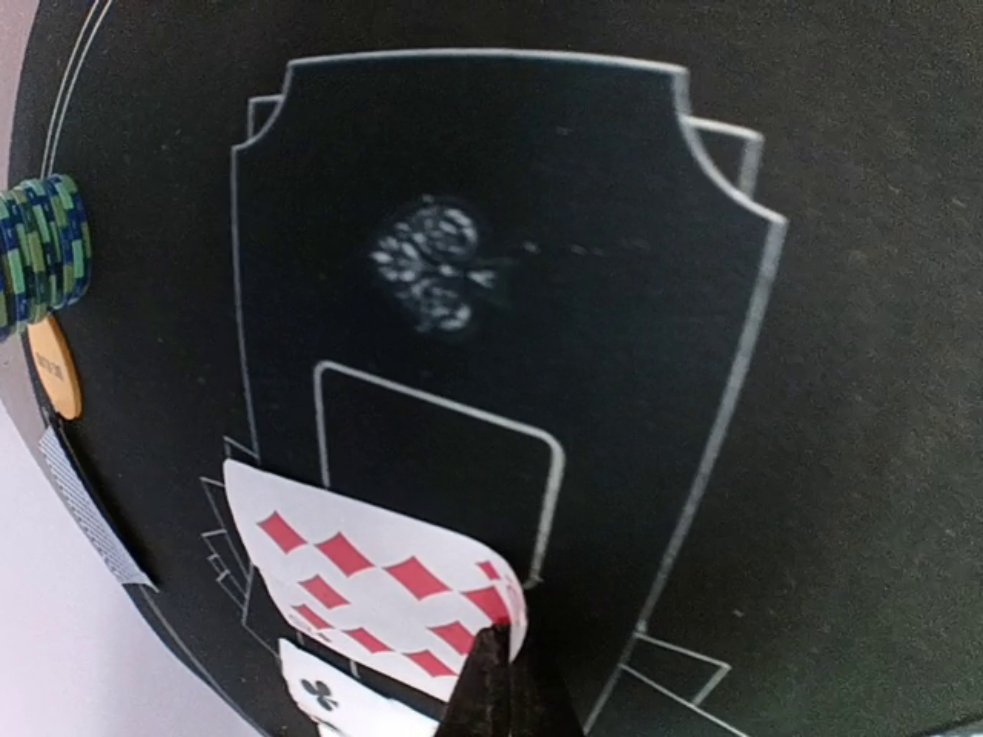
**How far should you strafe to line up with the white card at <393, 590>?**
left: 2.5 cm

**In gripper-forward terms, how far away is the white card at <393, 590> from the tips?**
~1.1 cm

